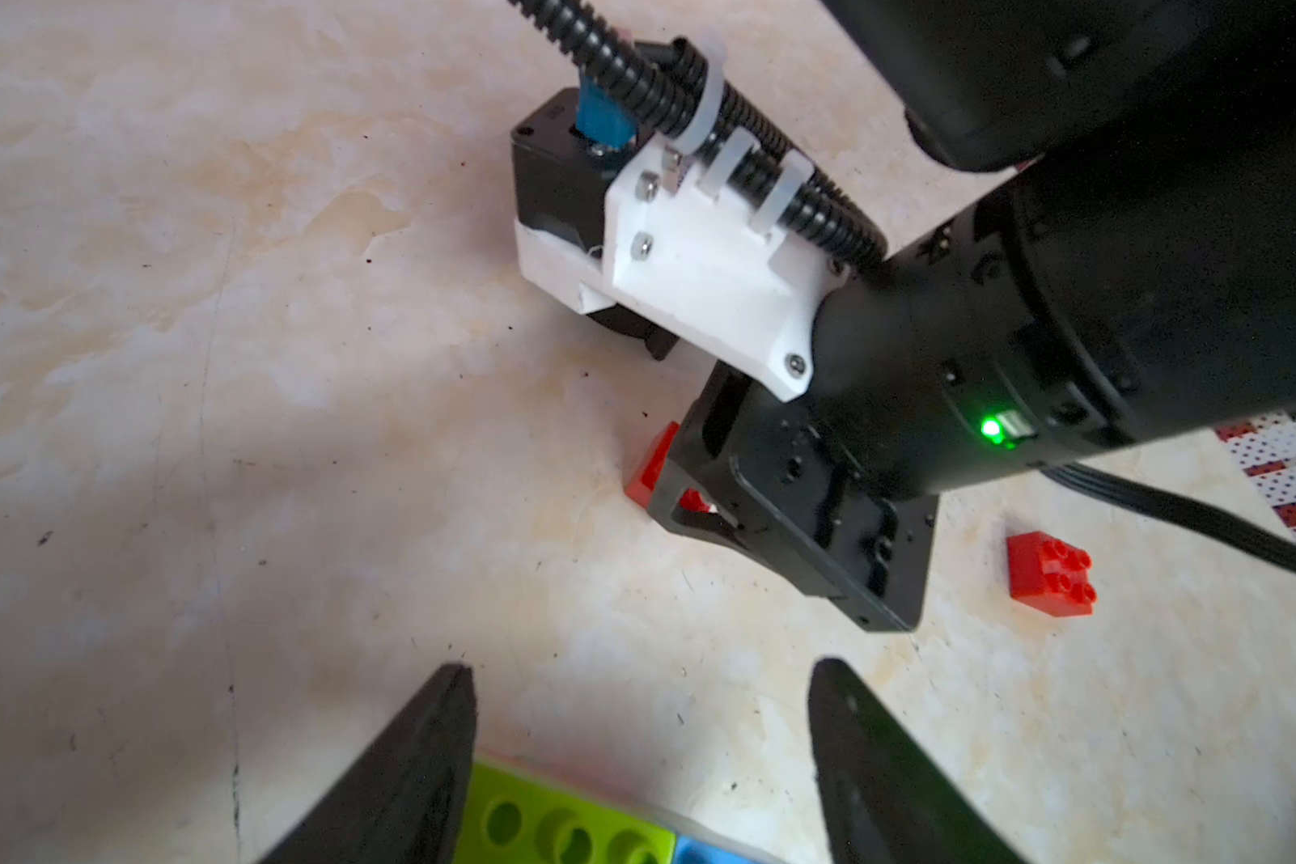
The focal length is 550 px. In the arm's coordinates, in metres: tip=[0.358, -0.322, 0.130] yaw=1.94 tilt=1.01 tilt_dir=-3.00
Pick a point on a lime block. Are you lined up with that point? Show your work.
Lime block: at (568, 825)
Spot straight below the gripper: (526, 695)
Error right in the image ≈ -0.002 m
Error up in the image ≈ -0.024 m
Image right, in the arm's axes = (cos(yaw), sin(yaw)) = (cos(1.94), sin(1.94)) = (-0.361, 0.933)
Image up, in the arm's axes = (-sin(yaw), cos(yaw)) = (-0.933, -0.361)
Move = error right · image right + error up · image up = -0.002 · (-0.361, 0.933) + (-0.024) · (-0.933, -0.361) = (0.023, 0.007) m
Target = tip + move = (0.358, -0.322) + (0.023, 0.007) = (0.381, -0.315) m
Distance to move = √(0.023² + 0.007²) = 0.024 m
Lined up (within 0.02 m)? 0.024 ≥ 0.02, so no
